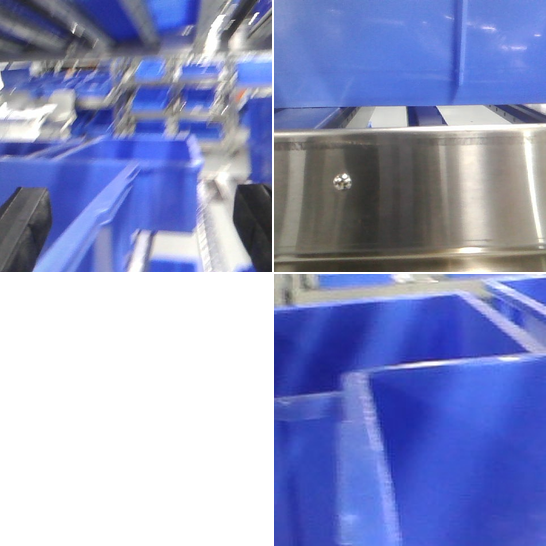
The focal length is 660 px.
From where the picture was taken, the blue bin at pixel (519, 453) is about 53.0 cm away.
In the real scene, the blue bin at pixel (519, 453) and the spot at pixel (434, 380) are separated by 9.1 cm, point to point.
The straight-line distance between the spot at pixel (508, 387) and the spot at pixel (471, 452) is 5.9 cm.
